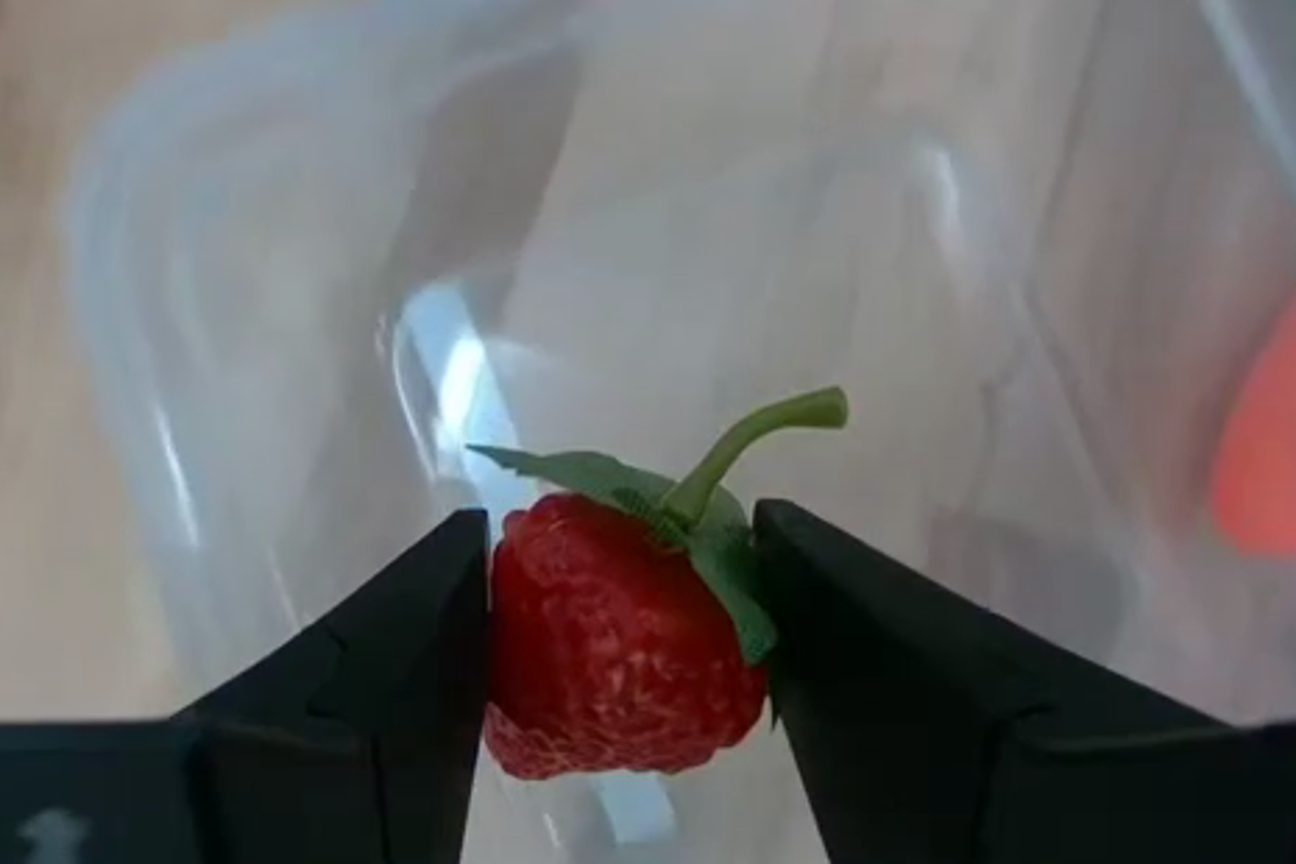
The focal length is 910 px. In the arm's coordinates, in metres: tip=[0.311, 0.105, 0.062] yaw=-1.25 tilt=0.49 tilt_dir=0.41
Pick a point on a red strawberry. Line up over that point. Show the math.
Red strawberry: at (608, 653)
Going straight down, the gripper lands at: (619, 545)
Error right in the picture ≈ -0.002 m
Error up in the picture ≈ -0.009 m
Picture right, in the arm's axes = (cos(yaw), sin(yaw)) = (cos(-1.25), sin(-1.25)) = (0.315, -0.949)
Picture up, in the arm's axes = (-sin(yaw), cos(yaw)) = (0.949, 0.315)
Move = error right * picture right + error up * picture up = -0.002 * (0.315, -0.949) + (-0.009) * (0.949, 0.315) = (-0.009, -0.001) m
Target = tip + move = (0.311, 0.105) + (-0.009, -0.001) = (0.302, 0.104) m
Distance to move = sqrt((-0.009)^2 + (-0.001)^2) = 0.009 m
Lined up before the move (within 0.02 m)? 0.009 < 0.02, so yes
